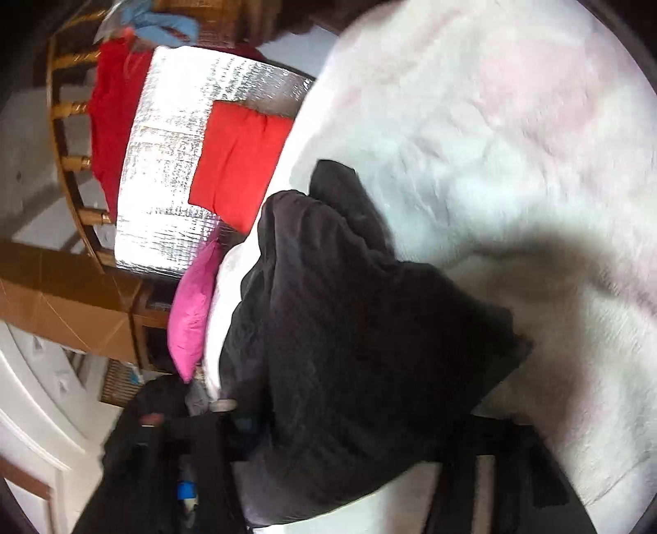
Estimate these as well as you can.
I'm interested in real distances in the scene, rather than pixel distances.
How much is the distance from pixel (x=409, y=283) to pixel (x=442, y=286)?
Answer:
14 mm
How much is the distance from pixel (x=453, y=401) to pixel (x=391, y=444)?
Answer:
27 mm
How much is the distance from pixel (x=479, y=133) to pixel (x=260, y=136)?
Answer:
713 mm
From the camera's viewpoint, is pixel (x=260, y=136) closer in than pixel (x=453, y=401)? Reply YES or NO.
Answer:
NO
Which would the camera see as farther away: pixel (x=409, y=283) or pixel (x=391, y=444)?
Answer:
Pixel (x=409, y=283)
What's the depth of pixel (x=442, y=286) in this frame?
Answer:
92 mm
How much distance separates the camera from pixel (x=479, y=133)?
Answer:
86 mm
